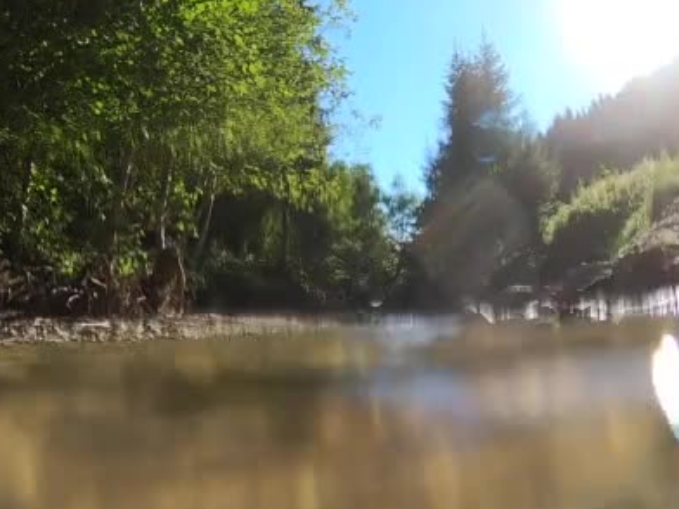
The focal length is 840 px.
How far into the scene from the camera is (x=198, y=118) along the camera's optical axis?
1063 cm

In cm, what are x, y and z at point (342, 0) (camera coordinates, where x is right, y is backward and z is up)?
(5, -1428, 434)

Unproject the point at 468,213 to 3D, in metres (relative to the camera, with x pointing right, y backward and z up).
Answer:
(4.82, -31.00, 1.52)

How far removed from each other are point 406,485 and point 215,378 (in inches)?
122

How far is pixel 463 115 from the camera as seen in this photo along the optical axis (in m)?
33.5

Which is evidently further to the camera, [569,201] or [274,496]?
[569,201]

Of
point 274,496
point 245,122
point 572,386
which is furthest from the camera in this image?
point 245,122

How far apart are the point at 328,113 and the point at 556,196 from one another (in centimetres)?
1163

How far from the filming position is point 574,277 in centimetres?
1598

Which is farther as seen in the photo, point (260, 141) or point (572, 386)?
point (260, 141)

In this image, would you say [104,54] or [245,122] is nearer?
[104,54]

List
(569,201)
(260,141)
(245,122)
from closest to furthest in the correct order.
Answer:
(245,122), (260,141), (569,201)

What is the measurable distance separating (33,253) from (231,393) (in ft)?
28.7

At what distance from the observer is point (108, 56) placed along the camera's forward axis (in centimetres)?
950

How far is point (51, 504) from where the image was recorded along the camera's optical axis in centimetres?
269

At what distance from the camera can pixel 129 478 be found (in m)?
2.97

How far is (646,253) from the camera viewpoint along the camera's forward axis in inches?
499

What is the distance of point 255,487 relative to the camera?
283 centimetres

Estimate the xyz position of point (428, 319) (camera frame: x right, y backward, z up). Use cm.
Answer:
(185, -1724, -134)

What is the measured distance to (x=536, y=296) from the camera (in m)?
17.0

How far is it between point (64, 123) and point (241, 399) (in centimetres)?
665

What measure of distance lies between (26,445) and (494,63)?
32.7 metres

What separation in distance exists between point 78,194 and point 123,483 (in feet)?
38.2
